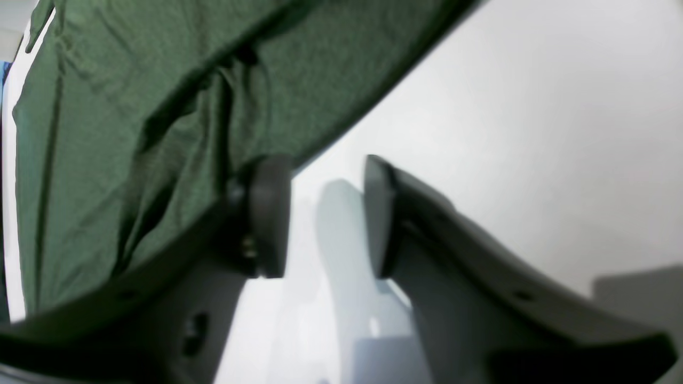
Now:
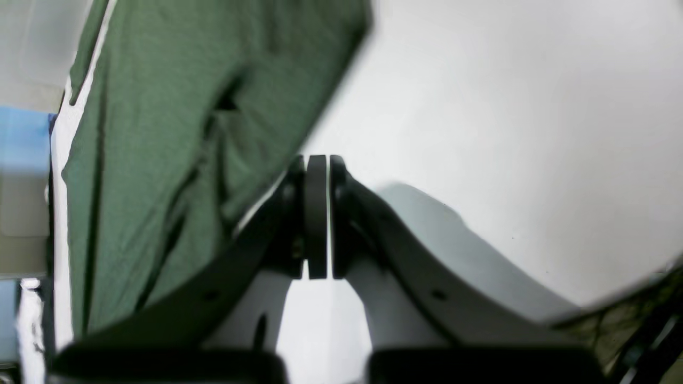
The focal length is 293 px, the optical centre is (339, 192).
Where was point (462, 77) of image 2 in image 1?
[622, 89]
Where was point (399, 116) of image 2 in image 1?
[510, 129]
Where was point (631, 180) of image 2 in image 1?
out of view
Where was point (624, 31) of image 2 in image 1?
out of view
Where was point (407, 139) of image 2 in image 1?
[519, 162]
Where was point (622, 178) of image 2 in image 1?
out of view
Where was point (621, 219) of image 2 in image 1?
out of view
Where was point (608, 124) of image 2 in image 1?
out of view
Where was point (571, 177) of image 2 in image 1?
out of view
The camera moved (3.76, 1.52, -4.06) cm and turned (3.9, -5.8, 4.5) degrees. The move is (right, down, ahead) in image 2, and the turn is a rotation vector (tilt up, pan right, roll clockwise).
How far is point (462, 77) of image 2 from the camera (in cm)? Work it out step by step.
In image 1: (622, 89)
Lens distortion: small
With the camera's turn undone = (622, 89) rotated by (-3.9, 5.8, -4.5) degrees = (668, 76)
Disparity in x = 668 - 462 = 206 px
Pixels from centre = 668 - 339 = 329 px
Depth = (focal length * move right - pixels from centre * move ahead) / disparity = (293 * 3.76 - 329 * (-4.06)) / 206 = (1101.68 - (-1335.74)) / 206 = 2437.42 / 206 = 11.8 cm
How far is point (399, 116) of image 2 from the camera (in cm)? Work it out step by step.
In image 1: (510, 129)
Lens distortion: small
With the camera's turn undone = (510, 129) rotated by (-3.9, 5.8, -4.5) degrees = (544, 131)
Disparity in x = 544 - 399 = 145 px
Pixels from centre = 544 - 339 = 205 px
Depth = (focal length * move right - pixels from centre * move ahead) / disparity = (293 * 3.76 - 205 * (-4.06)) / 145 = (1101.68 - (-832.3)) / 145 = 1933.98 / 145 = 13.3 cm
